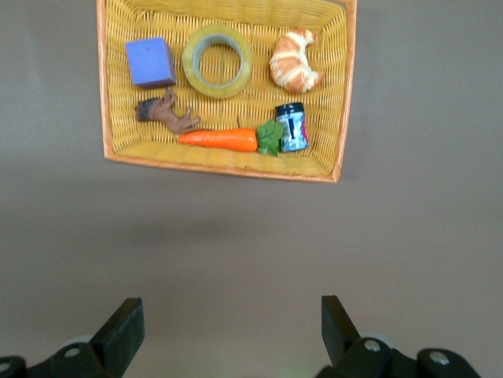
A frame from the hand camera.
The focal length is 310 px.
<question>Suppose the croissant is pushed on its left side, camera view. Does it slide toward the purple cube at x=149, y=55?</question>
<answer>no</answer>
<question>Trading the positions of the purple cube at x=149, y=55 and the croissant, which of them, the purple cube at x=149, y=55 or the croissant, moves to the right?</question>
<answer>the purple cube</answer>
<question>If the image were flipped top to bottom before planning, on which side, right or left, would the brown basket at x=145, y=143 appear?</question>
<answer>left</answer>
